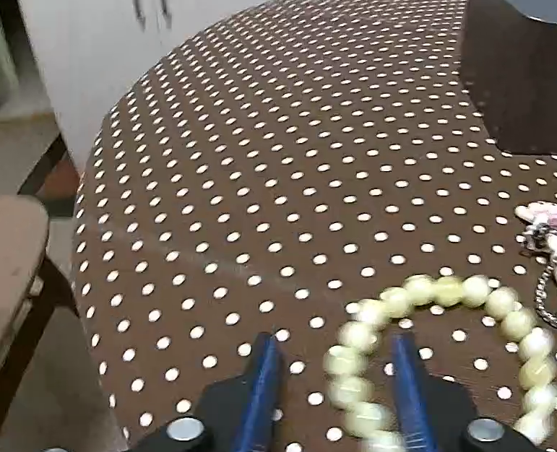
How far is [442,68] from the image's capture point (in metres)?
0.25

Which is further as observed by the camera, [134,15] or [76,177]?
[76,177]

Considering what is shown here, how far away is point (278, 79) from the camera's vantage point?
25.5 cm

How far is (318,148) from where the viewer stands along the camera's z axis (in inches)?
7.81

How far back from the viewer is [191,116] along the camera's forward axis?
232 mm

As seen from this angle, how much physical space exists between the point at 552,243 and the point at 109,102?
1199mm

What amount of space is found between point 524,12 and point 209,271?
0.529ft

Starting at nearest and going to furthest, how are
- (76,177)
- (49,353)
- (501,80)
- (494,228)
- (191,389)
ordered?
(191,389), (494,228), (501,80), (49,353), (76,177)

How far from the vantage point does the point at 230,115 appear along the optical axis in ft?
0.75

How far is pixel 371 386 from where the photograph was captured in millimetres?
116

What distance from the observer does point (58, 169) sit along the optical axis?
1.49 metres

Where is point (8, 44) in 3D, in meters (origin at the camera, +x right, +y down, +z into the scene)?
(-1.500, -0.977, 1.958)

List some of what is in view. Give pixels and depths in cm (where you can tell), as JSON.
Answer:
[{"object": "round counter", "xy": [304, 166], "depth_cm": 18.9}, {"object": "pale green bead bracelet", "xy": [443, 353]}]

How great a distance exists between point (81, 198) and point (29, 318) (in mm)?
554

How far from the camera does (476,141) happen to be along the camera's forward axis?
0.637 ft

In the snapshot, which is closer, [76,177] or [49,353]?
[49,353]

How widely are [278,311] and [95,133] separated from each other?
1241mm

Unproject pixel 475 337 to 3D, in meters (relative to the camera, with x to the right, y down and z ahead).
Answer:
(0.058, 0.034, 0.122)
